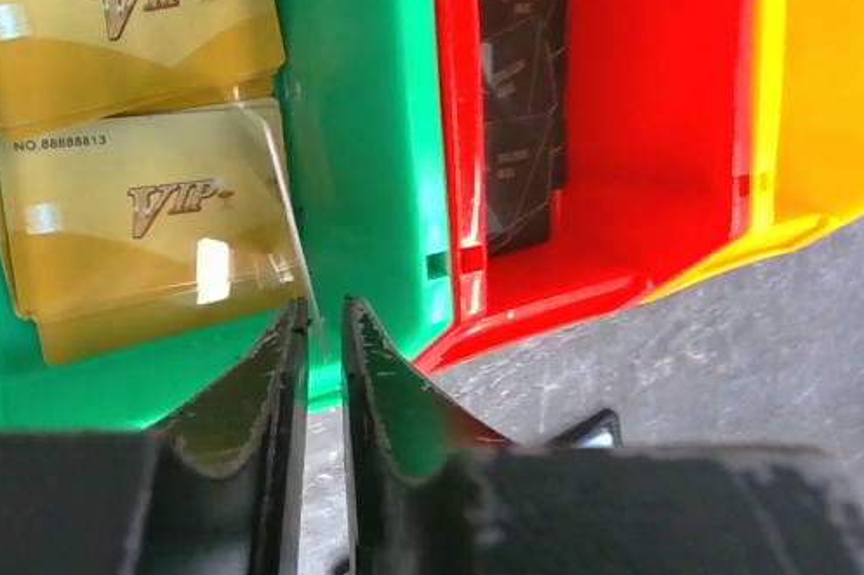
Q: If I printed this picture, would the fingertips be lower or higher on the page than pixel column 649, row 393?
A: In the picture, the fingertips appear higher than pixel column 649, row 393.
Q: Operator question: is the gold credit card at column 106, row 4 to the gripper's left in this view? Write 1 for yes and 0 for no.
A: 1
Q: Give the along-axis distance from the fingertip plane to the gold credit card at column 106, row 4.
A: It's 8.5 cm.
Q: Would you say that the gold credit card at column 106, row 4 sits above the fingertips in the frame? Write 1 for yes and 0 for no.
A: 1.
